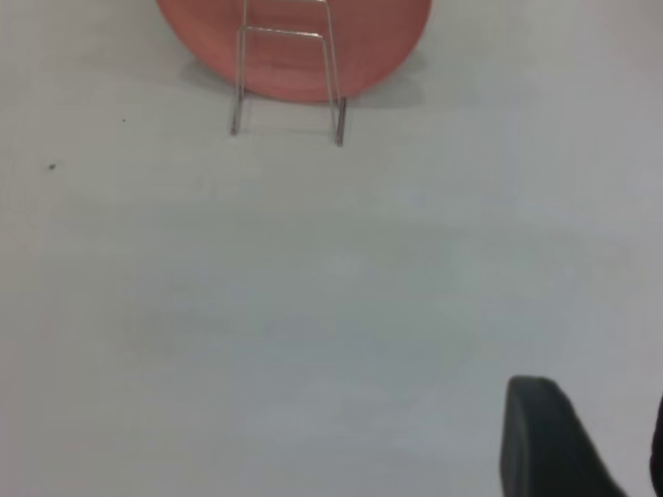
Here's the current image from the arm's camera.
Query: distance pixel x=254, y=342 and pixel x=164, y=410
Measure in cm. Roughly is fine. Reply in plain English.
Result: It comes to 7 centimetres.
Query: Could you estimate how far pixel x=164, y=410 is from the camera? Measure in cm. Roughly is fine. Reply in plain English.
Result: That's 43 centimetres.
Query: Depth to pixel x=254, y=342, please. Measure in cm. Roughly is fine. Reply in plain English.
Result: 46 centimetres or so.
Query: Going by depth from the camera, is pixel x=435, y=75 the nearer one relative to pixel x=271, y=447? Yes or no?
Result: no
